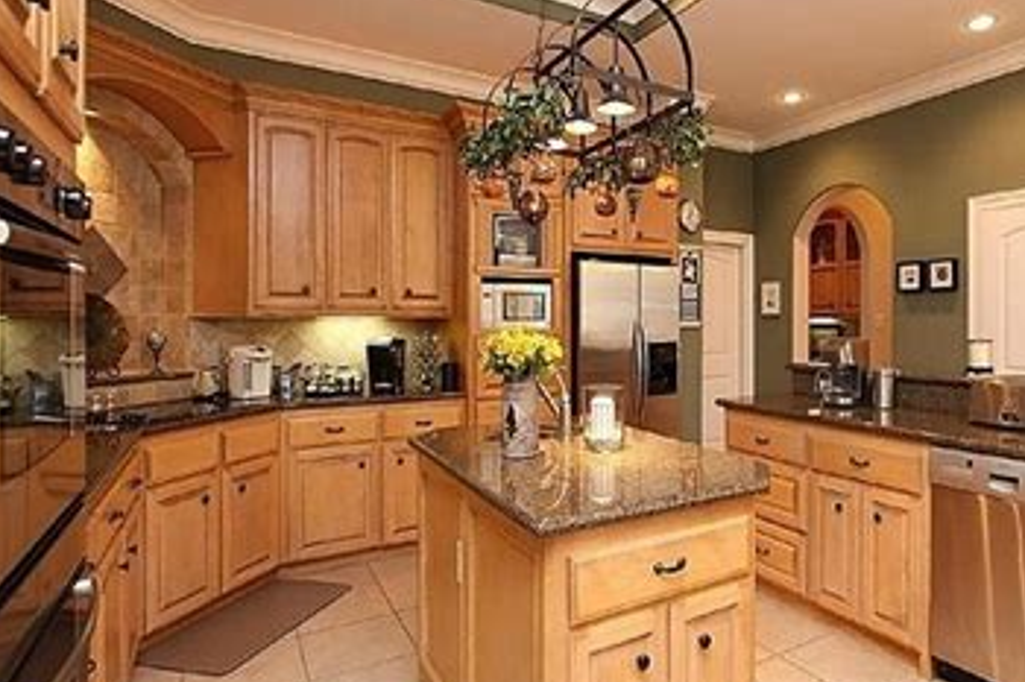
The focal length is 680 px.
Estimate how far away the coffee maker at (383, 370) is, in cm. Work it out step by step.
Endpoints: (385, 340), (385, 396)
True size ≈ 33.0 cm
Apparent size = 396 − 340 = 56 px
Distance = focal length × true size ÷ apparent size = 680 × 33.0 ÷ 56 = 400.7 cm
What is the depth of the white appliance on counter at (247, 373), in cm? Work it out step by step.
Endpoints: (250, 345), (250, 401)
True size ≈ 29.3 cm
Apparent size = 401 − 345 = 56 px
Distance = focal length × true size ÷ apparent size = 680 × 29.3 ÷ 56 = 355.8 cm
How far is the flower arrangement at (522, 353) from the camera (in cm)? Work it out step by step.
Endpoints: (479, 355), (565, 350)
True size ≈ 25.4 cm
Apparent size = √((565 − 479)² + (355 − 350)²) = 86 px
Distance = focal length × true size ÷ apparent size = 680 × 25.4 ÷ 86 = 200.8 cm
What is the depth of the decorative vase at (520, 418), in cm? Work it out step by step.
Endpoints: (520, 379), (520, 458)
True size ≈ 23.9 cm
Apparent size = 458 − 379 = 79 px
Distance = focal length × true size ÷ apparent size = 680 × 23.9 ÷ 79 = 205.7 cm
